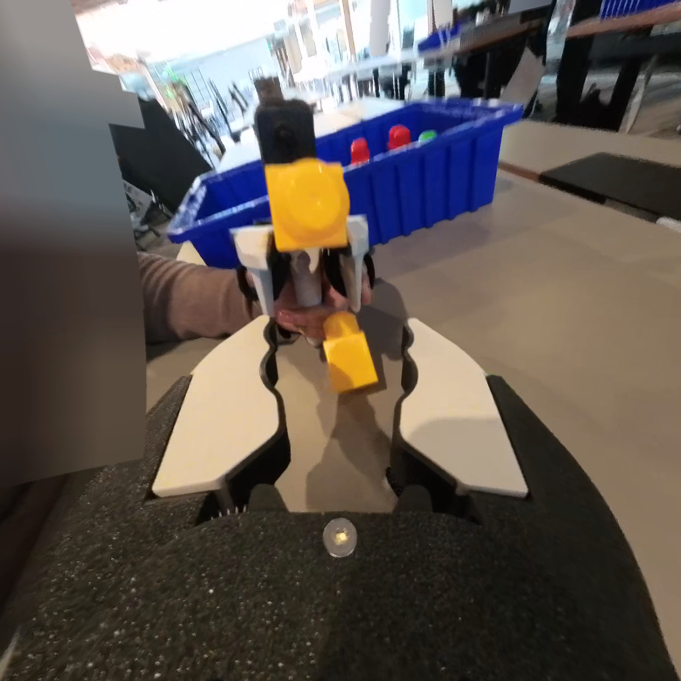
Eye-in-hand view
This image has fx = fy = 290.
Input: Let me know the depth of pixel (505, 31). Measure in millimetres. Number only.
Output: 2310
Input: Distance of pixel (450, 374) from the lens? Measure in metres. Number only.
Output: 0.090
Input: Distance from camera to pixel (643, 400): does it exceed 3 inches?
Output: yep
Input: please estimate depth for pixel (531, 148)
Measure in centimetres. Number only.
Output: 48.2
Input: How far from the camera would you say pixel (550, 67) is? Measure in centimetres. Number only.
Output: 379.2
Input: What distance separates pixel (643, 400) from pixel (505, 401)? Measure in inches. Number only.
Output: 6.5
